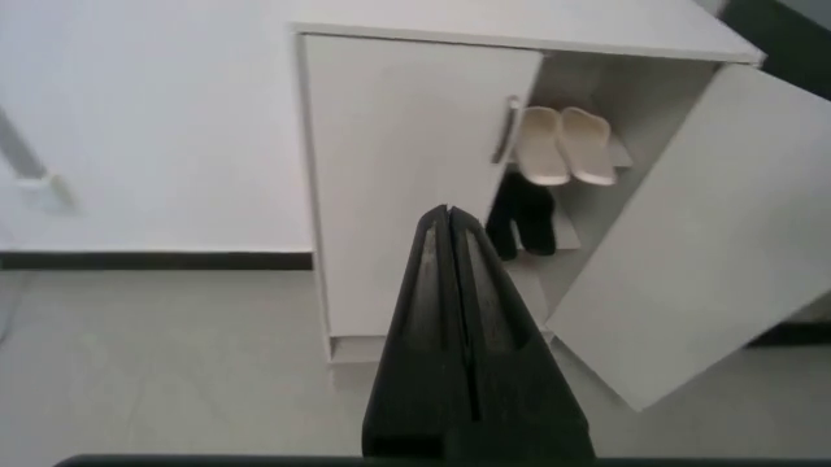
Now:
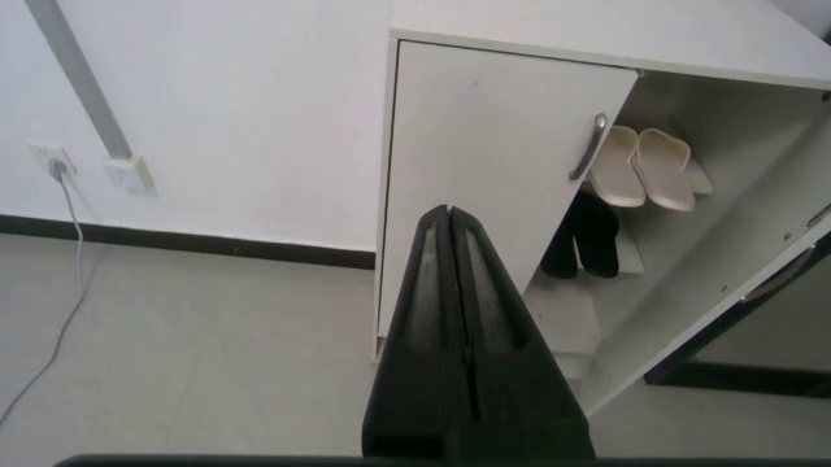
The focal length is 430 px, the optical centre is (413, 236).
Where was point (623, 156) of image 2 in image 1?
[546, 135]
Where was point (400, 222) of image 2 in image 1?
[333, 219]
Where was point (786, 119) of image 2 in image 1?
[686, 91]
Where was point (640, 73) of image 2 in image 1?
[545, 53]
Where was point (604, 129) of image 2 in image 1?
[518, 110]
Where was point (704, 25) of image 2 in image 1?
[605, 5]
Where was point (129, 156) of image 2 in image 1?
[41, 174]
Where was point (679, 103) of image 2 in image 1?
[598, 81]
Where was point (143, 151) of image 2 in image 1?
[56, 167]
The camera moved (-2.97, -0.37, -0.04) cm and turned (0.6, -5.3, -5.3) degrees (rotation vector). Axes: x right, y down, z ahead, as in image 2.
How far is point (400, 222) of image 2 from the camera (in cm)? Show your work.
Match in image 1: (333, 219)
Lens distortion: small
With the camera's turn undone = (333, 219) rotated by (-0.6, 5.3, 5.3) degrees = (375, 218)
Shift in x = 375 − 400 = -25 px
Pixels from centre = 375 − 413 = -38 px
Depth = (focal length × move right − pixels from centre × move ahead) ÷ shift = (430 × (-2.97) − (-38) × (-0.04)) ÷ (-25) = (-1277.1 − 1.52) ÷ (-25) = -1278.62 ÷ (-25) = 51.1 cm
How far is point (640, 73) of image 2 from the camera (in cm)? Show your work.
Match in image 1: (545, 53)
Lens distortion: small
With the camera's turn undone = (545, 53) rotated by (-0.6, 5.3, 5.3) degrees = (606, 67)
Shift in x = 606 − 640 = -34 px
Pixels from centre = 606 − 413 = 193 px
Depth = (focal length × move right − pixels from centre × move ahead) ÷ shift = (430 × (-2.97) − 193 × (-0.04)) ÷ (-34) = (-1277.1 − (-7.72)) ÷ (-34) = -1269.38 ÷ (-34) = 37.3 cm
